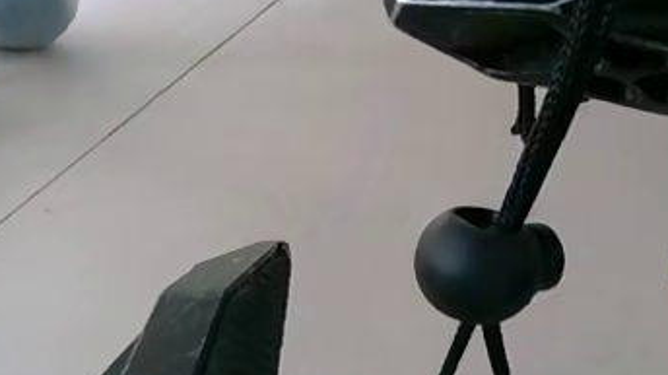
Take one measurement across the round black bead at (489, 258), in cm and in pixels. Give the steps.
Actual size ≈ 1.4 cm
Edge pixels: (472, 323), (499, 224)
Size in pixels = √((499 - 472)² + (323 - 224)²) = 103 px
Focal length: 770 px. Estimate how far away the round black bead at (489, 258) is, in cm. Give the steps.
Depth = focal length × actual size / size in pixels = 770 × 1.4 / 103 = 10.5 cm
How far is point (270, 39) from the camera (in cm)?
48.5
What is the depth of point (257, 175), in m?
0.36
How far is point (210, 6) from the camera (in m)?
0.51
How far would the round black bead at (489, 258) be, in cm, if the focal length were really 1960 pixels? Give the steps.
Depth = focal length × actual size / size in pixels = 1960 × 1.4 / 103 = 26.6 cm
